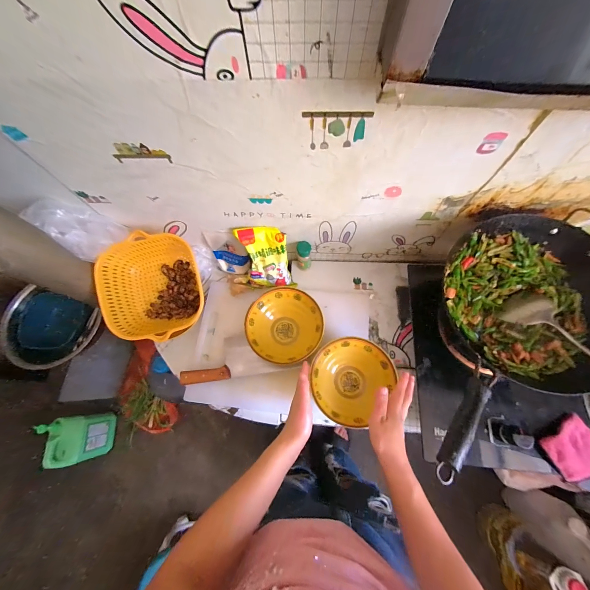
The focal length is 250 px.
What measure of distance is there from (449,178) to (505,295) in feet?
0.85

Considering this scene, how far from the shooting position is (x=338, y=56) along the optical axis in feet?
0.94

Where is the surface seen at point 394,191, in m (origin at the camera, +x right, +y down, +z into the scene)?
(0.186, -0.193, 0.475)

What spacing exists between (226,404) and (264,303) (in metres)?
0.29

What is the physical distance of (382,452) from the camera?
375 millimetres

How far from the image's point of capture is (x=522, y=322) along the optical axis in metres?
0.48

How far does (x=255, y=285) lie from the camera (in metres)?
0.70

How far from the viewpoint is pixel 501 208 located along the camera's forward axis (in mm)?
509

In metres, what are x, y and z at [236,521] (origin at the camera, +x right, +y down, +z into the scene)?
(-0.076, 0.293, 0.331)

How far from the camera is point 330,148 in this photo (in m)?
0.40

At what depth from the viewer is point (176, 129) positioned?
38.8 cm

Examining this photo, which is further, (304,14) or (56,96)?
(56,96)

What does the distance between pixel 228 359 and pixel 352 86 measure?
2.001 ft

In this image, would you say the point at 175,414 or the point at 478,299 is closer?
the point at 478,299

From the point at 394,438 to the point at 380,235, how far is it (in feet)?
1.44

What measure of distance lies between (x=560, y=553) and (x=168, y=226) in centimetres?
167.3

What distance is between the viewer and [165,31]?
277 millimetres

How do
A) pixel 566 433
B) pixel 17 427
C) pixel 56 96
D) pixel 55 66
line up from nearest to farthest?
pixel 55 66 < pixel 56 96 < pixel 566 433 < pixel 17 427

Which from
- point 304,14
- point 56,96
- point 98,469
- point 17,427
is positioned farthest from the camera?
point 98,469

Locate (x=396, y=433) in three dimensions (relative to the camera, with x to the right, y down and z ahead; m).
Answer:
(0.158, 0.215, 0.397)

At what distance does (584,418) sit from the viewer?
0.51 m

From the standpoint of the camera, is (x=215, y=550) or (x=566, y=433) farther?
(x=566, y=433)

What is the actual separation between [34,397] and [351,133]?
1356mm
